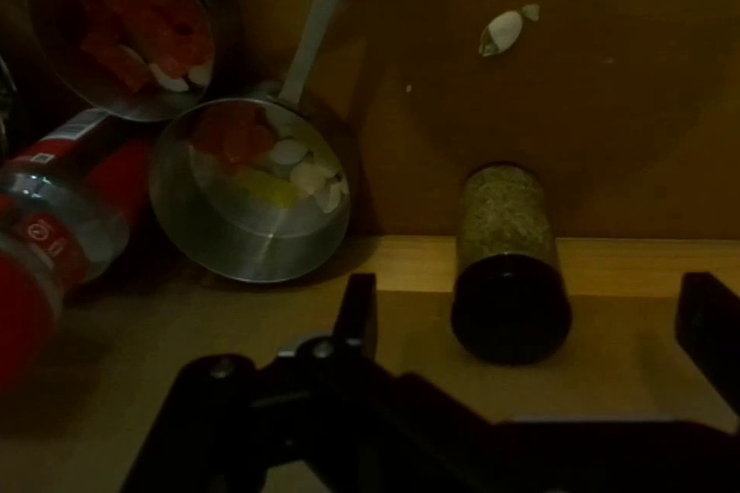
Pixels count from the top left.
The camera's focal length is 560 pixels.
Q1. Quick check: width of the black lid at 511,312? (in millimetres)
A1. Around 47 millimetres across.

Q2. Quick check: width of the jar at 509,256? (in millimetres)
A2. Around 41 millimetres across.

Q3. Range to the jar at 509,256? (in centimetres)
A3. About 22.3 centimetres from the camera.

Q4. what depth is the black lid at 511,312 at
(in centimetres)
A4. Close to 22.3 centimetres.

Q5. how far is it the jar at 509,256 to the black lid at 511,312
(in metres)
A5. Looks like 0.022 metres.

